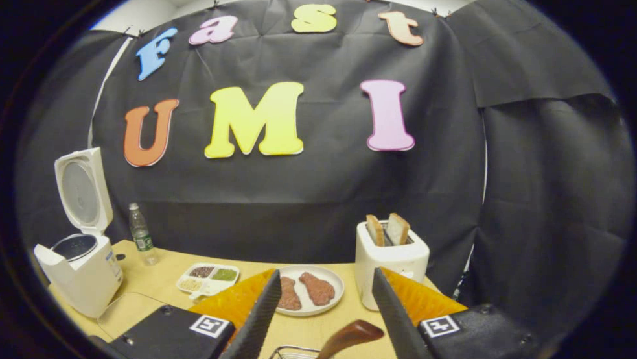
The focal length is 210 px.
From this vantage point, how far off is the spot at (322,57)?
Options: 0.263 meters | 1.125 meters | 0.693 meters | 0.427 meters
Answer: 0.693 meters
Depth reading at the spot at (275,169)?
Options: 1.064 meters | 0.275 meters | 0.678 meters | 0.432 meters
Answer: 0.678 meters
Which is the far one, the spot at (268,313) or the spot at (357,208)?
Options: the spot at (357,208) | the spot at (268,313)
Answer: the spot at (357,208)
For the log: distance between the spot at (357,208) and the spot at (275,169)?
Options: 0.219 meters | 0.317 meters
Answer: 0.317 meters
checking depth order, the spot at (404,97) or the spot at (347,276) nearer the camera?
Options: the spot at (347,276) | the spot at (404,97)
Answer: the spot at (347,276)
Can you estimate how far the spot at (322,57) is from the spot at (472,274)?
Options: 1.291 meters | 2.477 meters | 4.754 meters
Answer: 1.291 meters
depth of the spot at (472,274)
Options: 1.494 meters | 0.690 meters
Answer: 0.690 meters
